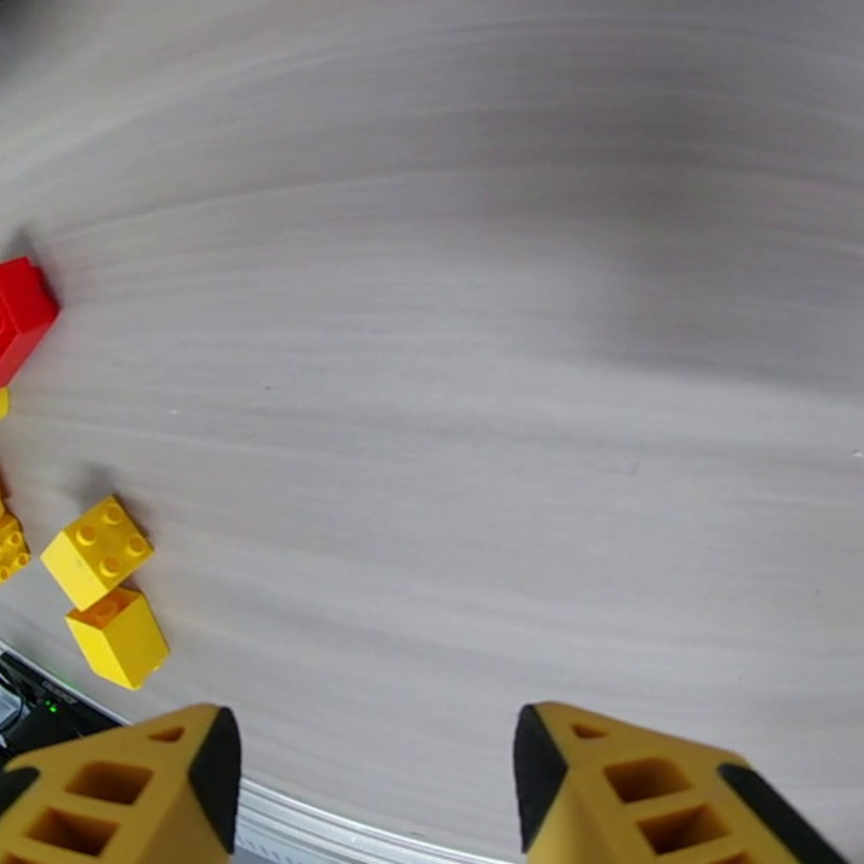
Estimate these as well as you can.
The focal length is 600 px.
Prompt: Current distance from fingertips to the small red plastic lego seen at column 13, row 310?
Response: approx. 0.198m

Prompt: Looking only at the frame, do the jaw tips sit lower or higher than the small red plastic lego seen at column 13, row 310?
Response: lower

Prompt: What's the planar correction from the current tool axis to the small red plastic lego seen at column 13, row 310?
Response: left 0.142m, up 0.042m

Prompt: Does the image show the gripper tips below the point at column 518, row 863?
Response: no

